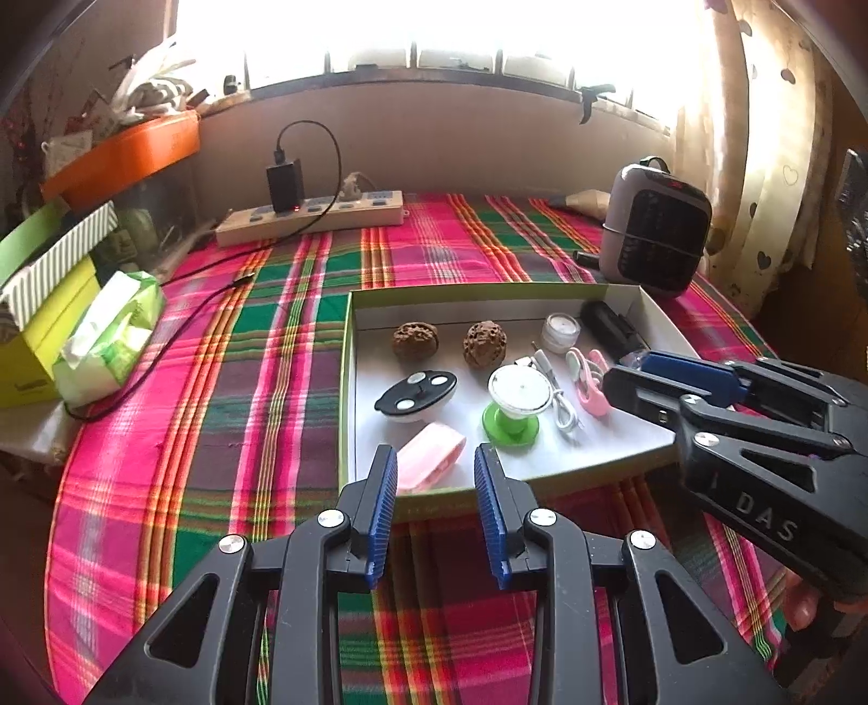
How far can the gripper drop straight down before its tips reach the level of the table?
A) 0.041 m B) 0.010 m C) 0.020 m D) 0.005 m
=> A
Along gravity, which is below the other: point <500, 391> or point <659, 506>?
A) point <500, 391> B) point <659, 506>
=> B
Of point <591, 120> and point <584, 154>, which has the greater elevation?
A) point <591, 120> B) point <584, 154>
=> A
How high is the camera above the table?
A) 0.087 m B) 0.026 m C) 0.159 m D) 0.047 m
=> C
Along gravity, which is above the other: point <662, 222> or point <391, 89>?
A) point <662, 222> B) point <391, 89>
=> B
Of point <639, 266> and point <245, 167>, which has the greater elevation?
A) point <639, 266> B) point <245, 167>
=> B
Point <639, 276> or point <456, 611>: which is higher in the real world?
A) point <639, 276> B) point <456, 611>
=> A
